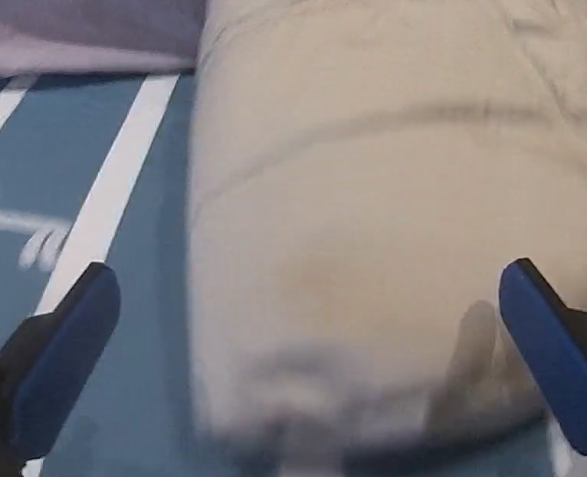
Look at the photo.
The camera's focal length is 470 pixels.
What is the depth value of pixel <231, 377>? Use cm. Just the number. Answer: 15.1
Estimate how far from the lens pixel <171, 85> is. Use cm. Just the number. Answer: 36.4
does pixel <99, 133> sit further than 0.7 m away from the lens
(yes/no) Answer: No.
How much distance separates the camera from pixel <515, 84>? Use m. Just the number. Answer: 0.167
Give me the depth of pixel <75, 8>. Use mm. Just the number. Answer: 317
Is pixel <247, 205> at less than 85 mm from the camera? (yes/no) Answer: No.
